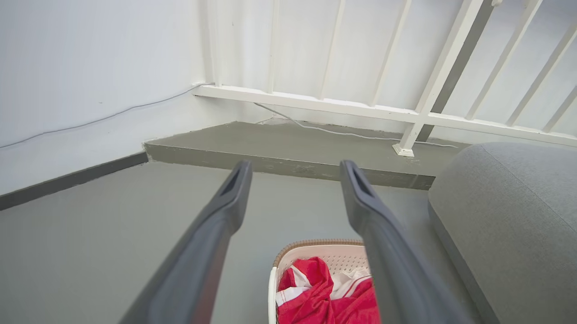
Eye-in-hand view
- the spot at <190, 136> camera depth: 84.1 cm.
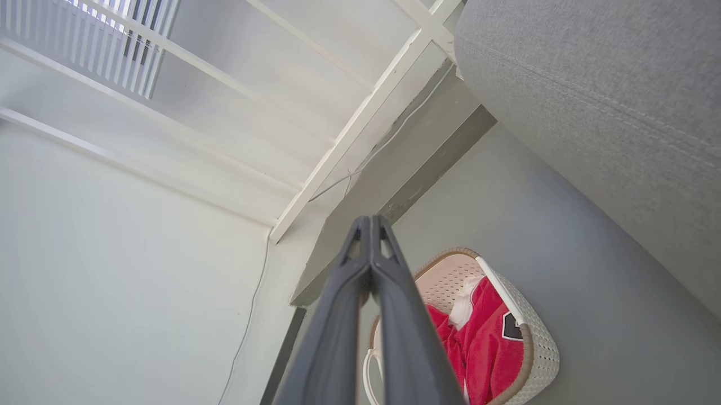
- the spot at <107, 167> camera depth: 79.1 cm.
